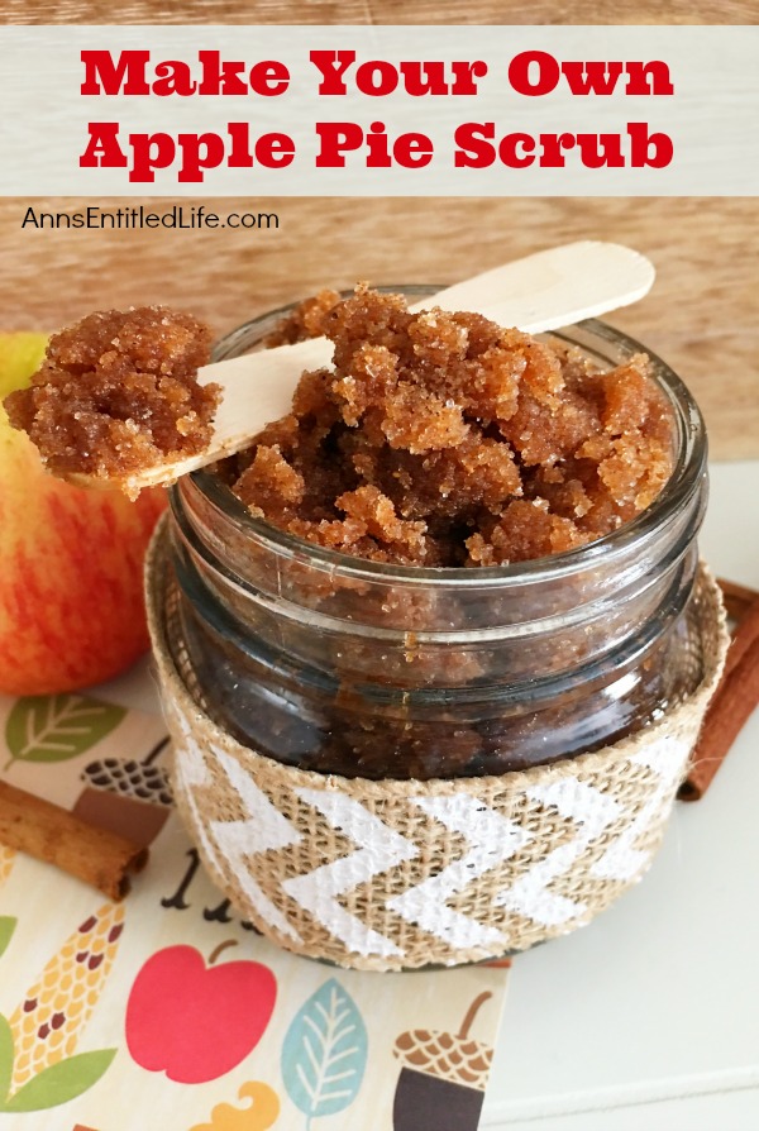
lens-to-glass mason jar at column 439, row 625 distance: 238 millimeters
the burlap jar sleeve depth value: 254 millimeters
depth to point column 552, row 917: 280 millimeters
